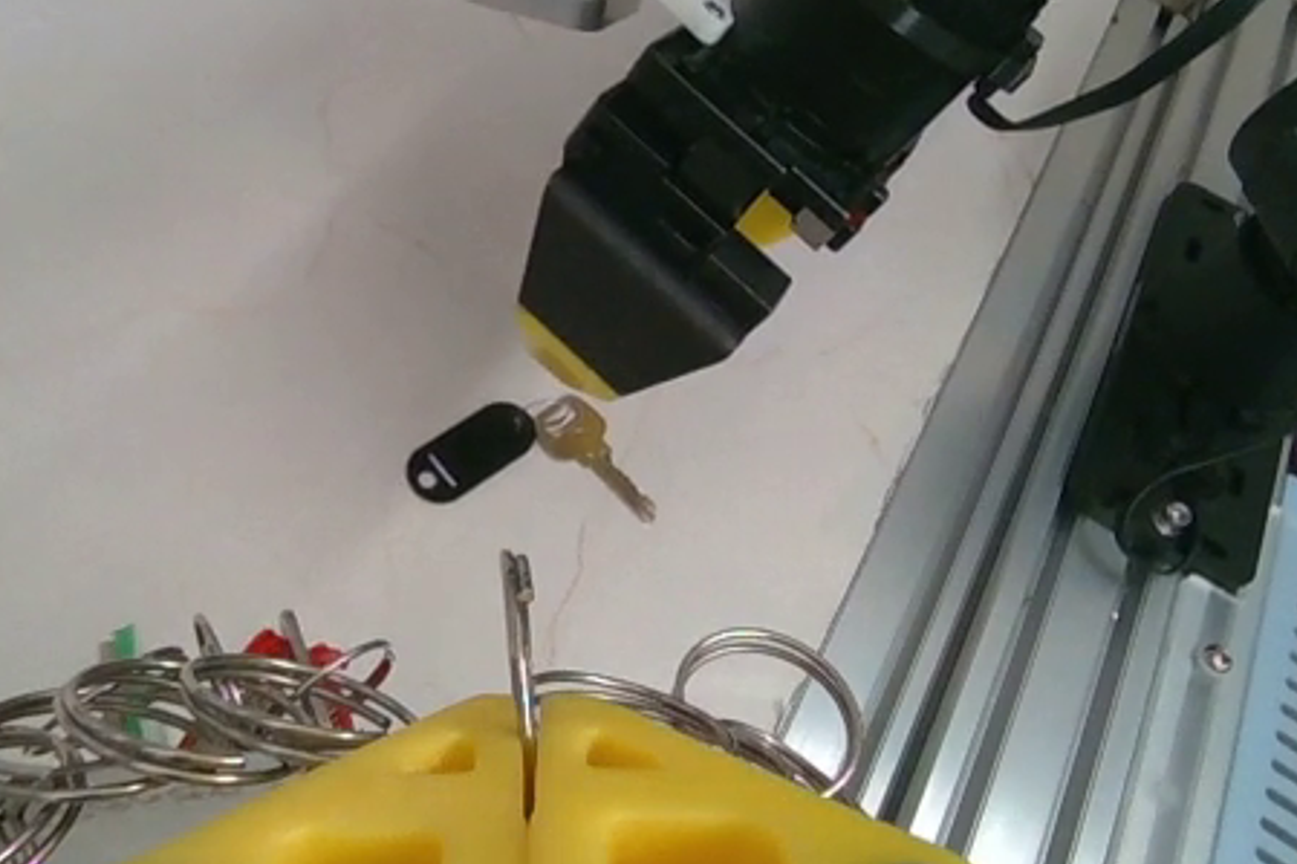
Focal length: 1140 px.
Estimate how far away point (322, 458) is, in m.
0.373
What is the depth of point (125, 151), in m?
0.427
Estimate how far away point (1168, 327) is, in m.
0.446
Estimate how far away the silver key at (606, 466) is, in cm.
39.5
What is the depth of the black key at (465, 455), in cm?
38.6
